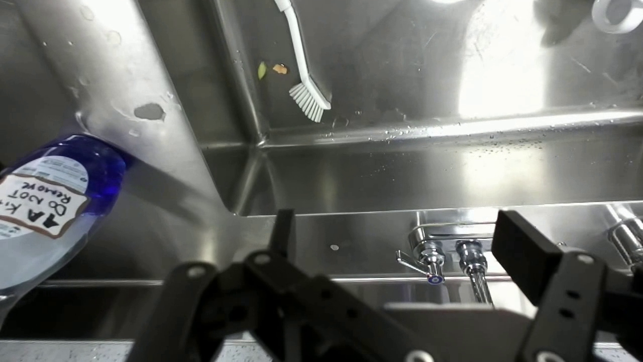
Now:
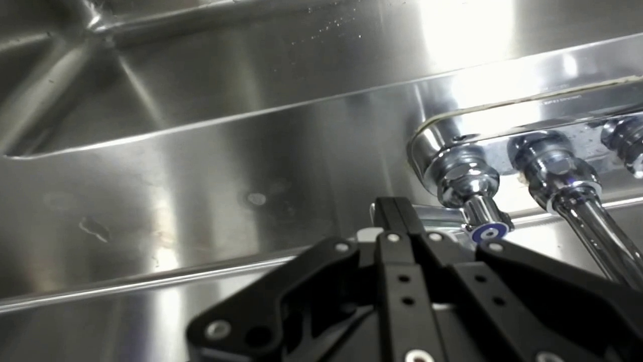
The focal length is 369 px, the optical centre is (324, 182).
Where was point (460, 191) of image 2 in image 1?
[427, 259]
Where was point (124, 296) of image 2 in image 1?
hidden
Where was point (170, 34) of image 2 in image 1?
[296, 155]
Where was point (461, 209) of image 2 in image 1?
[427, 268]
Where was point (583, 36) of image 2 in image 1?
[484, 203]
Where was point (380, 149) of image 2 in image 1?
[395, 234]
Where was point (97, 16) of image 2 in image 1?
[263, 141]
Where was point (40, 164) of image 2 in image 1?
[247, 220]
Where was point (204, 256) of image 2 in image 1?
hidden
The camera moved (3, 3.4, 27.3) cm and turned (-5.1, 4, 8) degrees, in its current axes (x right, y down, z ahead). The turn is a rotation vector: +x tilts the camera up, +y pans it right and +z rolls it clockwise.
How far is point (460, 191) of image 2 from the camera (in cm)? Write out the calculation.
In image 1: (427, 259)
Lens distortion: small
Without the rotation = (427, 259) rotated by (5.1, -4, -8) degrees = (406, 212)
Parallax in x = 406 - 460 = -54 px
Pixels from centre = 406 - 324 = 82 px
Depth = (focal length * move right - pixels from centre * move ahead) / parallax = (369 * 3 - 82 * 27.3) / (-54) = (1107 - 2238.6) / (-54) = -1131.6 / (-54) = 21.0 cm
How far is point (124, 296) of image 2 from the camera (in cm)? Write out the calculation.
In image 1: hidden, so can't triangulate
Depth: about 31.5 cm
